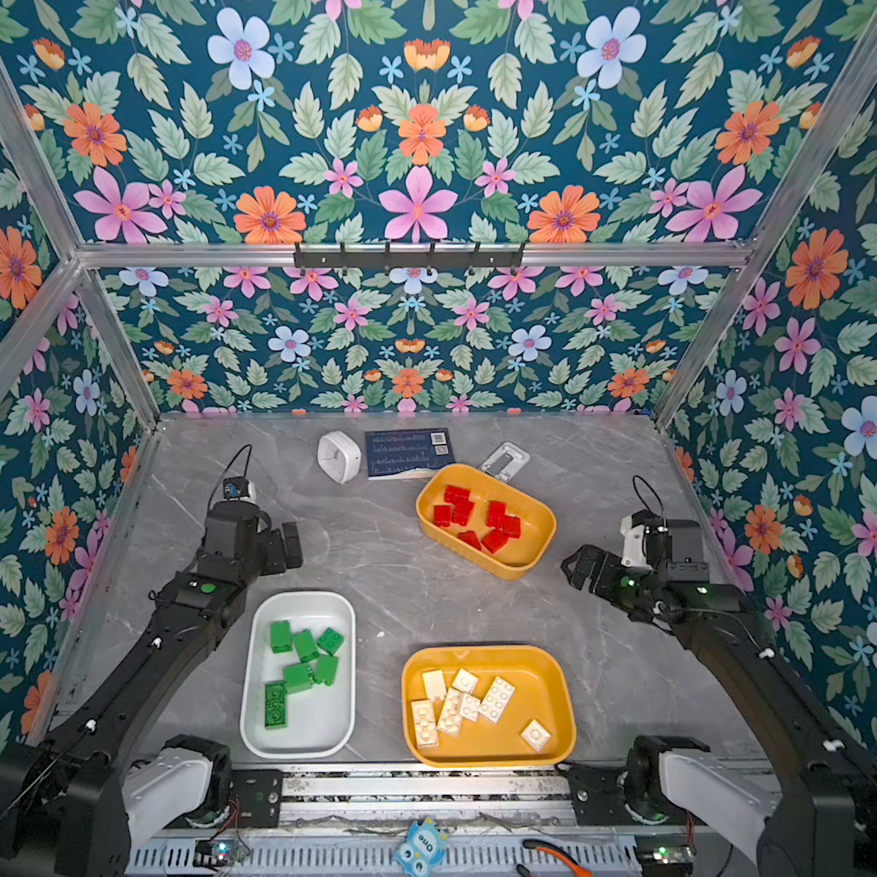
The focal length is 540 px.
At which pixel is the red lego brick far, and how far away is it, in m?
(459, 498), 1.052 m
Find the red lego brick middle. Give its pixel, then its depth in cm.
(496, 511), 103.5 cm
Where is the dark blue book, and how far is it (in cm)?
(390, 454), 113.9 cm
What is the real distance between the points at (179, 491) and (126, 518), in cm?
11.7
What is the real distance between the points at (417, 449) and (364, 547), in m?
0.259
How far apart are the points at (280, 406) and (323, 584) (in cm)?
45.9
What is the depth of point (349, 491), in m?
1.088
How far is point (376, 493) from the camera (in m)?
1.086
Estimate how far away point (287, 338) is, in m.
1.102
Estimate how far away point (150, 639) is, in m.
0.536
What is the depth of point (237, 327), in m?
1.079
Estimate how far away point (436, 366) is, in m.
1.163
